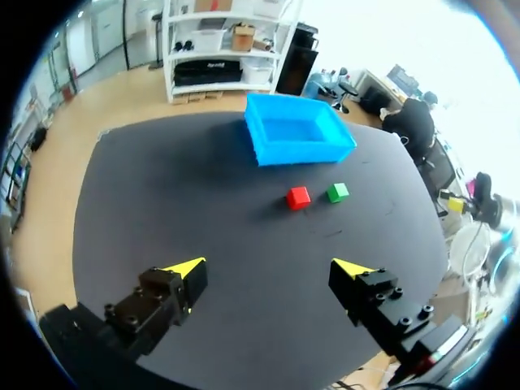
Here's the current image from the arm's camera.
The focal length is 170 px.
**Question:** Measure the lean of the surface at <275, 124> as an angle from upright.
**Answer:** 87°

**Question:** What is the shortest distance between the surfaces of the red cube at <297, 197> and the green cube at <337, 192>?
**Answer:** 0.065 meters

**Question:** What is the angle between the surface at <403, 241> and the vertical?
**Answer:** 90°

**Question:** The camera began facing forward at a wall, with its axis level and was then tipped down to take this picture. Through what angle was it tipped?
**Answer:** 60°

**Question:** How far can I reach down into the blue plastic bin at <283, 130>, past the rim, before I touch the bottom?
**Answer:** 0.067 meters

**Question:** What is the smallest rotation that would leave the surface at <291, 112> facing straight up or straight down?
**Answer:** 84°

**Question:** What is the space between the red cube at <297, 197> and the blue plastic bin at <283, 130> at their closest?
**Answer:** 0.065 meters

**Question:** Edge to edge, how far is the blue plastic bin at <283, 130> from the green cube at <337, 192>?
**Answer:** 0.064 meters

